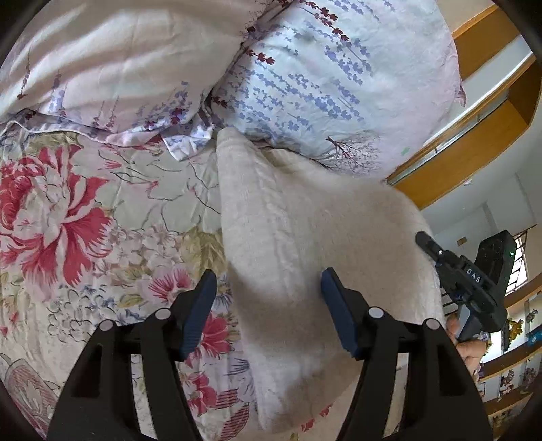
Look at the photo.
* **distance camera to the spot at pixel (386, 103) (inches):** 8.4
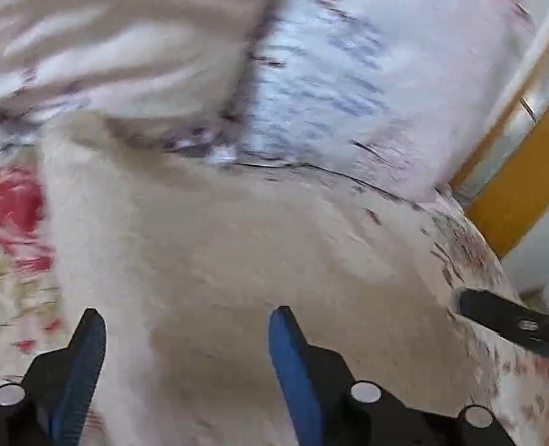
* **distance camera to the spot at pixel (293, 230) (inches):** 10.2
